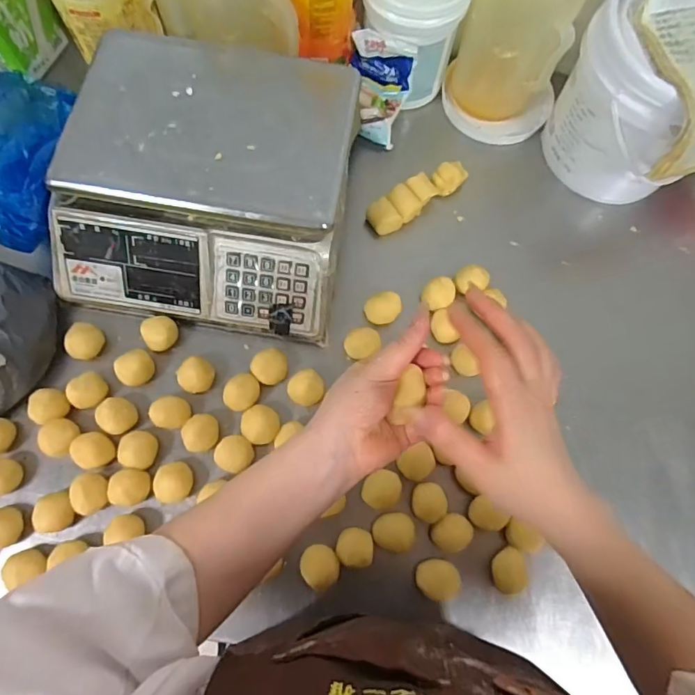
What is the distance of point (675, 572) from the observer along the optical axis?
0.569m

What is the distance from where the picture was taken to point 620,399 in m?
0.616

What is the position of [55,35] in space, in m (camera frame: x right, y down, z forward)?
(-0.422, -0.451, 0.704)

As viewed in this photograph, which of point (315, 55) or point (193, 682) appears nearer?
point (193, 682)

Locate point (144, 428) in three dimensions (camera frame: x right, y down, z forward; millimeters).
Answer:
(-240, 96, 576)

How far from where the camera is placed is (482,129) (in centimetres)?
72.5

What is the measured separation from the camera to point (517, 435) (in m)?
0.321

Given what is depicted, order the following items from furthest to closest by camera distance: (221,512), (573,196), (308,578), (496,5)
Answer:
(573,196)
(496,5)
(308,578)
(221,512)

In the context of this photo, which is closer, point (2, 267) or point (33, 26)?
point (2, 267)

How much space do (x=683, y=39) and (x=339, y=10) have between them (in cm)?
38.9

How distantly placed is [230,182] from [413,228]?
267mm

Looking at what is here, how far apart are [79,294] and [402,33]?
51.5cm

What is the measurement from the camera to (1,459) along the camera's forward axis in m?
0.537

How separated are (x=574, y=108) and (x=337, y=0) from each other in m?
0.322

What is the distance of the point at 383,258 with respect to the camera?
0.677m

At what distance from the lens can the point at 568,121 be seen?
633 millimetres

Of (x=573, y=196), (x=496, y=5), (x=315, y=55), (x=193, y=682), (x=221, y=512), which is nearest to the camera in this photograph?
(x=193, y=682)

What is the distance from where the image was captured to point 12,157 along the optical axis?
1.813 ft

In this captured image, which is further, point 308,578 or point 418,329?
point 308,578

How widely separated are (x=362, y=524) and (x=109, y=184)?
0.469m

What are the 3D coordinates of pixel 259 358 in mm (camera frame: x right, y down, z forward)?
(-105, 14, 582)

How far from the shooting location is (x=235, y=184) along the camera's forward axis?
21.22 inches

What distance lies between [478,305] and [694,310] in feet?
1.624
